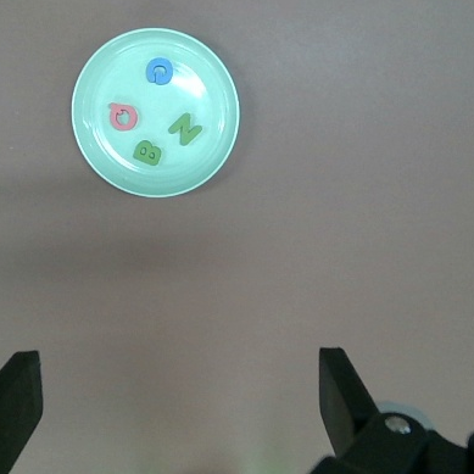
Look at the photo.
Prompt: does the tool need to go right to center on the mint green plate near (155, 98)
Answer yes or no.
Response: No.

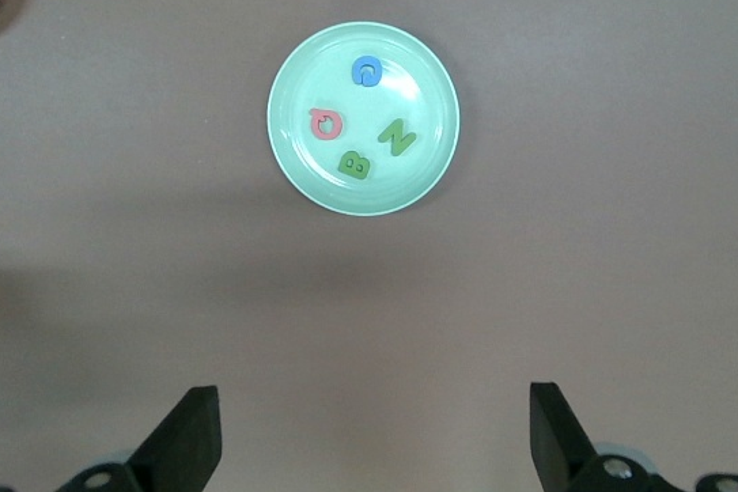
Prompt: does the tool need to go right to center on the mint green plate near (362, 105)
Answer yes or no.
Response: No.

